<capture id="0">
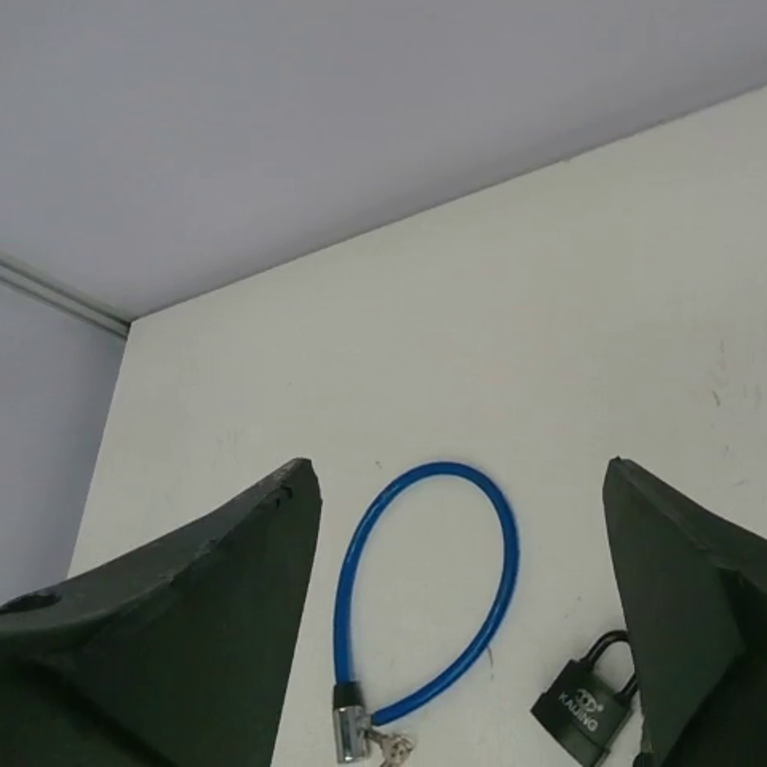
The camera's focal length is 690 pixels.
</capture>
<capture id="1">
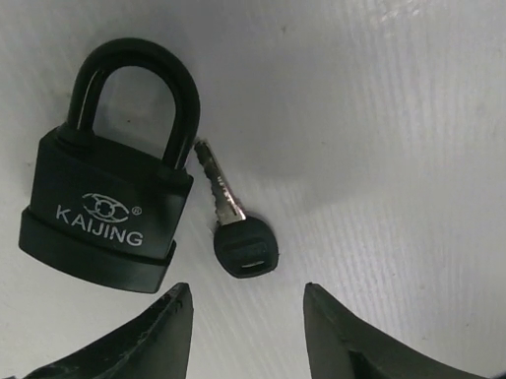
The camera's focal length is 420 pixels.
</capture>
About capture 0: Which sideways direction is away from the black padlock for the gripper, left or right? left
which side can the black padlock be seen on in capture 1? left
